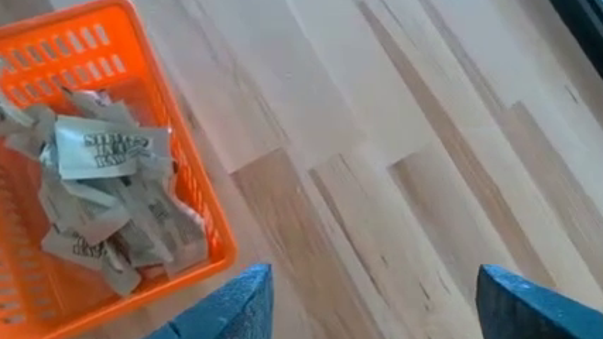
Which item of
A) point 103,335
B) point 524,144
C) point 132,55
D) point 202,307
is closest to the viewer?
point 202,307

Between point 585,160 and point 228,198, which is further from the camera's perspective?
point 585,160

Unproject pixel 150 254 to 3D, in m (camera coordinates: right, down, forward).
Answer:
(-0.083, 0.048, 0.258)

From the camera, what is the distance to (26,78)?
0.877ft

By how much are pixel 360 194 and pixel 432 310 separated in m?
0.086

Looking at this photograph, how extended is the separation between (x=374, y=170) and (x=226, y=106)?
0.104 meters

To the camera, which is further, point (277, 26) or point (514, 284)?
point (277, 26)

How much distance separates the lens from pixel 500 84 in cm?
32.4

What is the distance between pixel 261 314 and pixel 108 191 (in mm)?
189

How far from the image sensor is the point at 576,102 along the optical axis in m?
0.325

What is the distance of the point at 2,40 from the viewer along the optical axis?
24.4 centimetres

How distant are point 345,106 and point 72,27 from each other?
16.1 cm

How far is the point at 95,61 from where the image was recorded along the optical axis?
0.911 feet

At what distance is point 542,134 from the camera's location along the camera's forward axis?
31.6 cm

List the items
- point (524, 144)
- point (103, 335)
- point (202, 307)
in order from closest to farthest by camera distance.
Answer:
point (202, 307) → point (103, 335) → point (524, 144)

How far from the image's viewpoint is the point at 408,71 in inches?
12.62

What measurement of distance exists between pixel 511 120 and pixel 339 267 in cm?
16.2

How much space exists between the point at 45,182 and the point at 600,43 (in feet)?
1.228

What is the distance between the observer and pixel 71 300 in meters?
0.260

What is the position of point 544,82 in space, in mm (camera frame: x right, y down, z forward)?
(178, -64, 327)

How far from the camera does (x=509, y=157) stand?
0.309 meters

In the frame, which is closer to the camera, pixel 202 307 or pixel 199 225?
pixel 202 307

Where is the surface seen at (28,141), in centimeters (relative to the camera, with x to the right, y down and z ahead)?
(-15.1, -1.5, 26.9)
